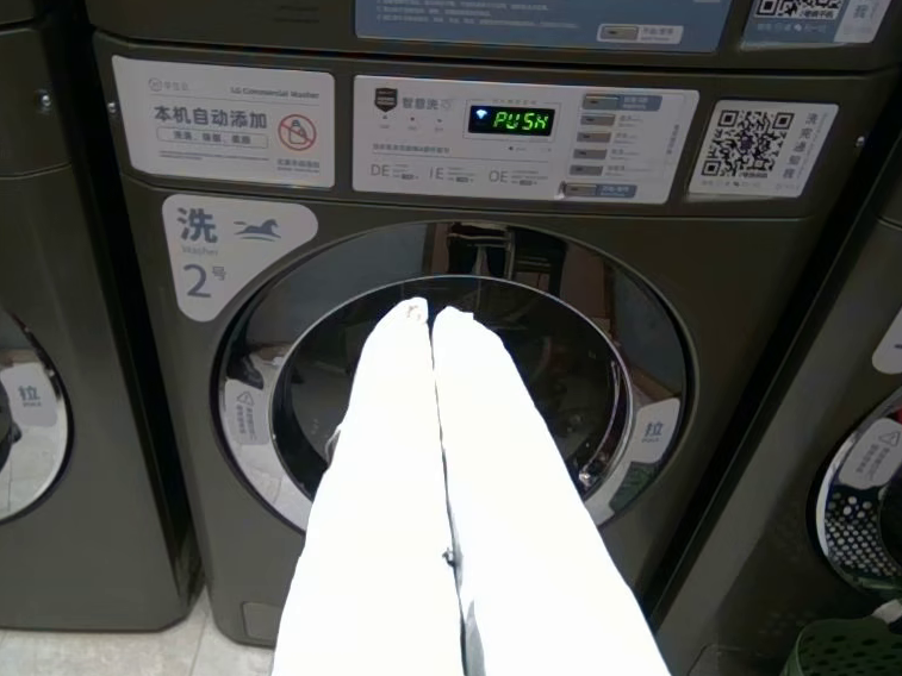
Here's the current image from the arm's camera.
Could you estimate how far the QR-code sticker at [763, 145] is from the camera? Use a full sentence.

The QR-code sticker at [763, 145] is at a depth of 0.663 m.

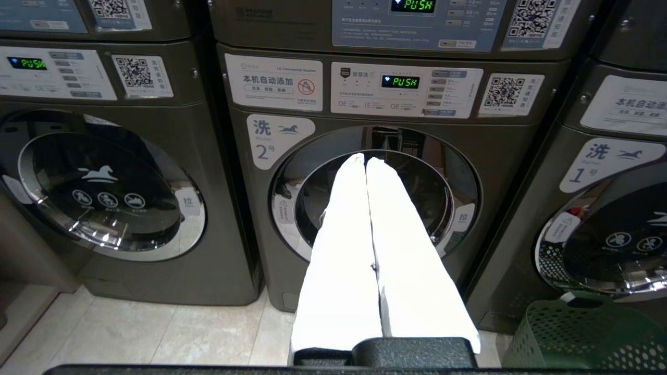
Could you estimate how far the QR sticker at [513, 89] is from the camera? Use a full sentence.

The QR sticker at [513, 89] is at a depth of 0.653 m.

